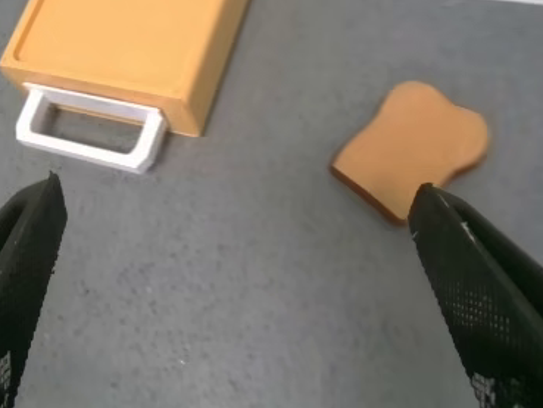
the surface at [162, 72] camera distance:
41.1cm
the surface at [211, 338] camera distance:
40.7cm
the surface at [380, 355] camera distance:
39.6cm
